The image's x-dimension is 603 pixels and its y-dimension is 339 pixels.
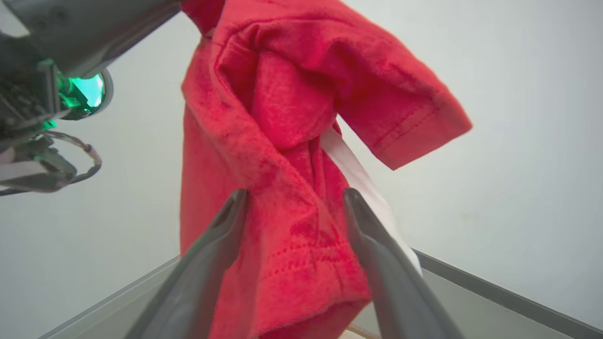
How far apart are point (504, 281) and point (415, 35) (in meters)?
0.57

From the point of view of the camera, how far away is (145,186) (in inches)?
25.34

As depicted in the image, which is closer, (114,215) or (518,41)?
(518,41)

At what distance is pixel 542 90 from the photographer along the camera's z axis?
359 millimetres

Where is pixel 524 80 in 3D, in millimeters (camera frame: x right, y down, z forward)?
(357, -143, 371)

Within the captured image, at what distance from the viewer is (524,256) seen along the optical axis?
0.46m

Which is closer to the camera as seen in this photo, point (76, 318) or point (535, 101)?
point (535, 101)

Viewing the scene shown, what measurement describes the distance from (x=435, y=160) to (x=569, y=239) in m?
0.27

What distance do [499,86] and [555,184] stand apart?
0.19m

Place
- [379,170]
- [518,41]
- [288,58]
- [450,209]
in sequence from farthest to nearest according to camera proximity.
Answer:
[379,170] → [450,209] → [518,41] → [288,58]

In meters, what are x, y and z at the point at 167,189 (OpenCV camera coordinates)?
(-0.386, 0.058, 0.685)

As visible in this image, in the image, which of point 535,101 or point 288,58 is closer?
point 288,58

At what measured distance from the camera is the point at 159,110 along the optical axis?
0.64 metres

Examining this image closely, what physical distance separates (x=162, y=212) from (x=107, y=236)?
140 mm

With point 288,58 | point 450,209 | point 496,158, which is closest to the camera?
point 288,58

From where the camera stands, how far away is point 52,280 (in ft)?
1.74

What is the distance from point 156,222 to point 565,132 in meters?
0.92

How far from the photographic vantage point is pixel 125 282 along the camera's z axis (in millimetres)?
649

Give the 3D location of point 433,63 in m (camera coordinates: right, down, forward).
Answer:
(0.254, -0.204, 0.465)

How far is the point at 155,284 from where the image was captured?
0.70 m

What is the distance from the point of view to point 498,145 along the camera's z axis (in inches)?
16.95

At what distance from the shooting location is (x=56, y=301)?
541 millimetres

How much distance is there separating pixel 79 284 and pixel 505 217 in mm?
1011
